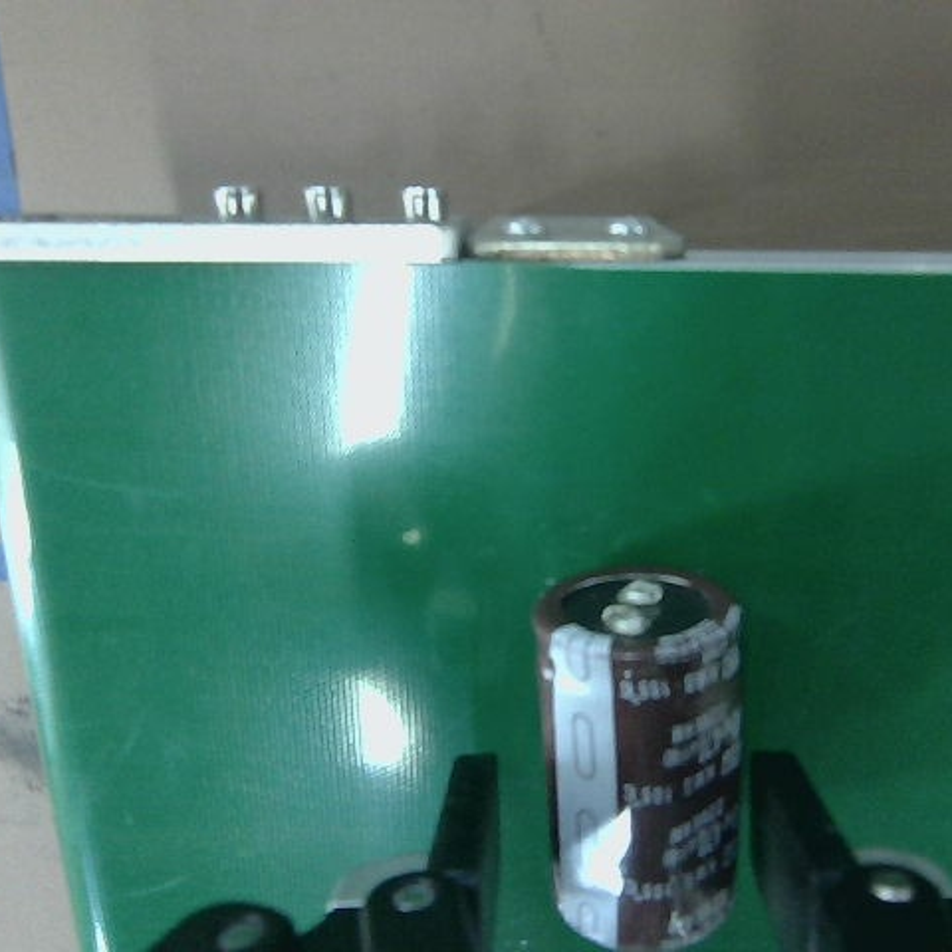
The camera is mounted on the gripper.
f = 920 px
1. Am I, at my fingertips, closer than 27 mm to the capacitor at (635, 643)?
nope
